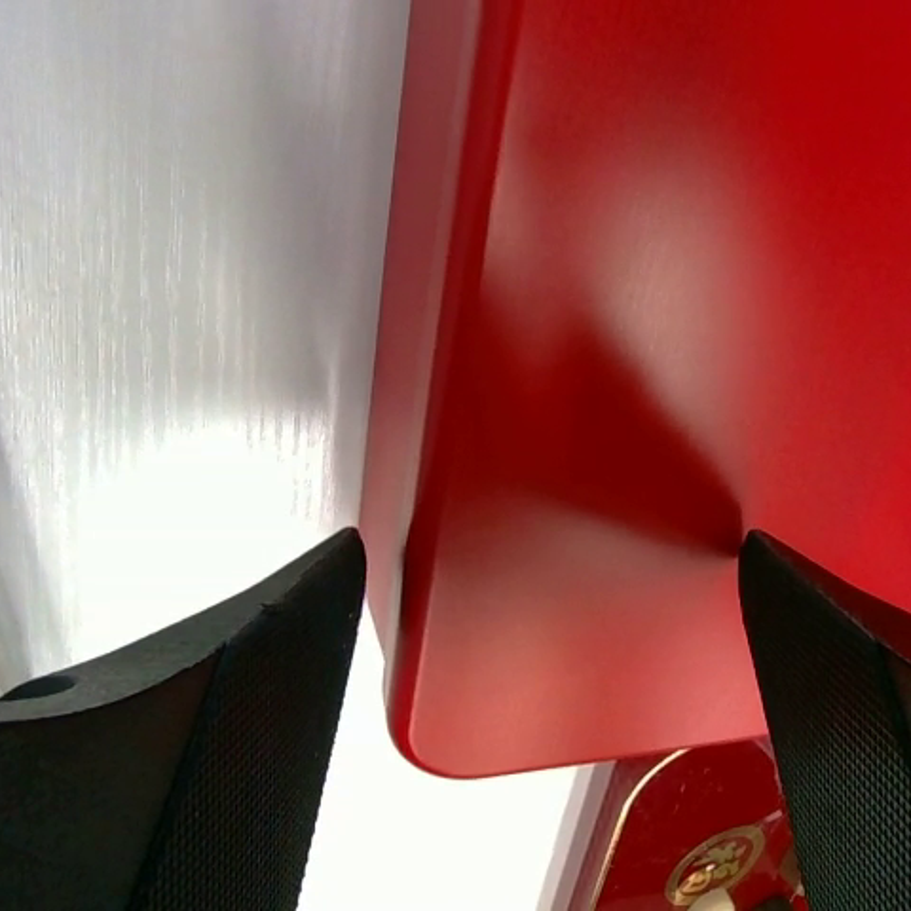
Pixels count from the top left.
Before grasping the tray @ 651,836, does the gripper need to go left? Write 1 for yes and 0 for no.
0
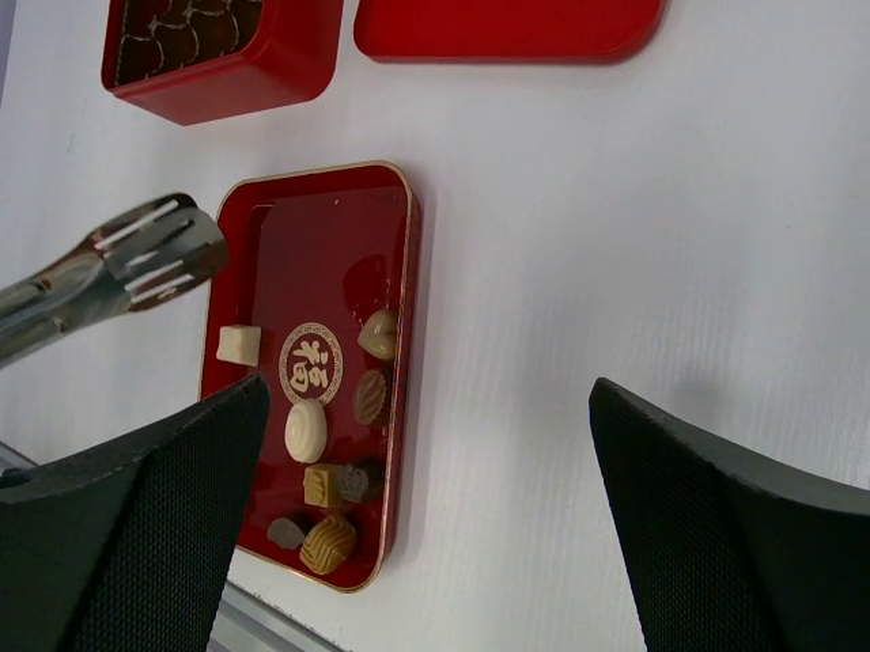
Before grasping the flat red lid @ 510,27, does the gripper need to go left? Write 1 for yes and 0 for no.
0
